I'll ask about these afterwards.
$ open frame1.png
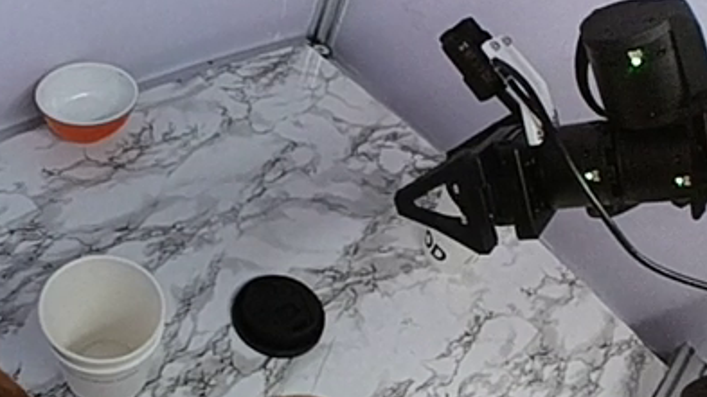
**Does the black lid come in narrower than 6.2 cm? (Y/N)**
N

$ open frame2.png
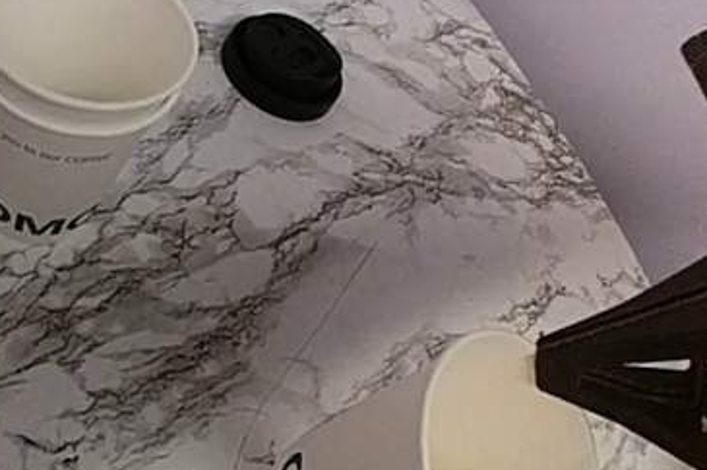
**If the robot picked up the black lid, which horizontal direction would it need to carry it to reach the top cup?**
left

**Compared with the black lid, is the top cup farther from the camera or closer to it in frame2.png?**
closer

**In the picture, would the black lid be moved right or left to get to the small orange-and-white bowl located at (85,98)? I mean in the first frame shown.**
left

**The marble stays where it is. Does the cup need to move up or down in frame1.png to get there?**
down

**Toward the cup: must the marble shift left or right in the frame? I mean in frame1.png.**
left

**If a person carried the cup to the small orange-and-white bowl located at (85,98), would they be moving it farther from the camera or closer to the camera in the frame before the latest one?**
farther

